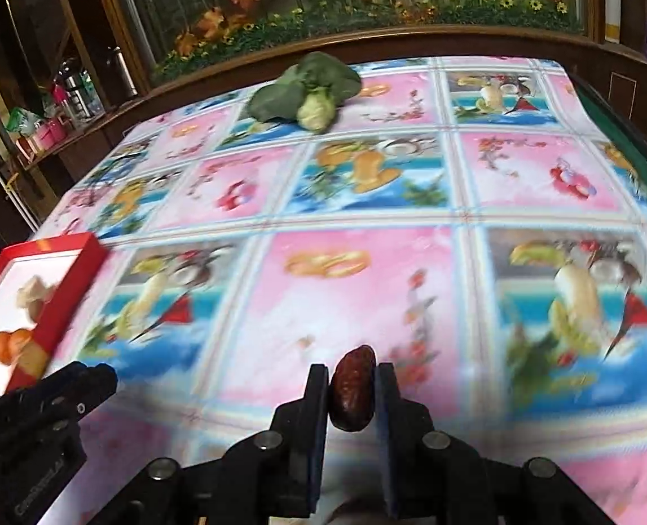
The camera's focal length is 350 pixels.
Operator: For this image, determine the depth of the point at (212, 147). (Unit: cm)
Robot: 41.6 cm or so.
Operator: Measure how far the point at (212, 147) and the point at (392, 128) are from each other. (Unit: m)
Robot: Roughly 0.228 m.
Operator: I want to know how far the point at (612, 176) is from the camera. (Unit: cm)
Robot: It's 21.7 cm away.
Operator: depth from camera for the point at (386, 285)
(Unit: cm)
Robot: 19.2 cm.
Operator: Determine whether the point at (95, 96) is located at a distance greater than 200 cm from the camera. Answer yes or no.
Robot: No.
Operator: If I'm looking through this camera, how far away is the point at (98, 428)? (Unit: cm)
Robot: It's about 16.5 cm away.
